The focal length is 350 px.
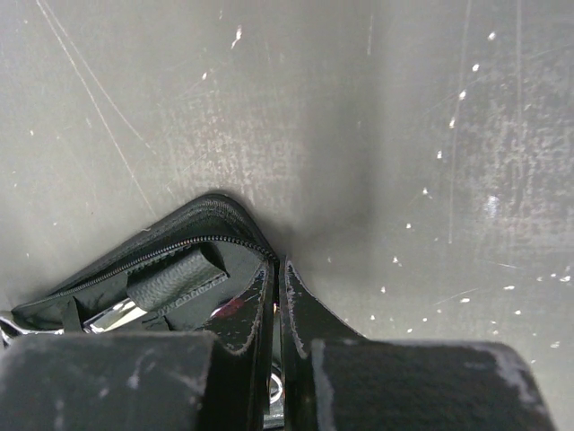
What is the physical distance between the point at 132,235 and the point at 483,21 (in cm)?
16.7

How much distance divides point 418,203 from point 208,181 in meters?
0.084

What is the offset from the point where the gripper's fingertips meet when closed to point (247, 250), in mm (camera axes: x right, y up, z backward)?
(-14, 6, -4)

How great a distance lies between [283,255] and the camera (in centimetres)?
15.1

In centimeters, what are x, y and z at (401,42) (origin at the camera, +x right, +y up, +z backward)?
(3.6, 5.5, -10.8)

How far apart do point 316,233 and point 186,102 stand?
7.3 centimetres

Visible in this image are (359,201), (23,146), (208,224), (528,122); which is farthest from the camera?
(23,146)

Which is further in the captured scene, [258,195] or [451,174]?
[258,195]

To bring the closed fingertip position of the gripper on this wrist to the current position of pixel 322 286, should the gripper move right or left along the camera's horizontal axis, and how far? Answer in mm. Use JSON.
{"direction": "right", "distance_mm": 19}

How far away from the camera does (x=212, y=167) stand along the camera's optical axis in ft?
0.479

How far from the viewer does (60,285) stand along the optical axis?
20.6cm

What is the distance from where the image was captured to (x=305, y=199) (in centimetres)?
13.9

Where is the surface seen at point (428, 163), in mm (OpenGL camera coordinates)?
(48, 19, -120)

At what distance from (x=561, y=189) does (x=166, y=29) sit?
147 mm

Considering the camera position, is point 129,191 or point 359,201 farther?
point 129,191

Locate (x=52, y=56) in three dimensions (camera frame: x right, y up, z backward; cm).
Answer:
(-10.0, 6.9, -14.8)

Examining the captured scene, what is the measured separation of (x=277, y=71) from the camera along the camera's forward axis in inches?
4.84

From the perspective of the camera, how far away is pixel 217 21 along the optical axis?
0.122 m

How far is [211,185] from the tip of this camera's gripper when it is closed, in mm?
45

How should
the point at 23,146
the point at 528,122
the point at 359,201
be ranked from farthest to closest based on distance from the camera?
the point at 23,146
the point at 359,201
the point at 528,122

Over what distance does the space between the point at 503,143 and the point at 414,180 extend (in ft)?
0.095

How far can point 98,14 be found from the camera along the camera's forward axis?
0.135 m

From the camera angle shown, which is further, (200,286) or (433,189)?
(200,286)

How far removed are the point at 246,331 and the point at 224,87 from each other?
0.305 ft

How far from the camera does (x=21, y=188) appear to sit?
0.187 meters

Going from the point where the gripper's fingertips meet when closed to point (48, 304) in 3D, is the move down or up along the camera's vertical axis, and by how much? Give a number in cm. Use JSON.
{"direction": "down", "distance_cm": 3.2}

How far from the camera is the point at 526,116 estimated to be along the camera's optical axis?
10.6 cm
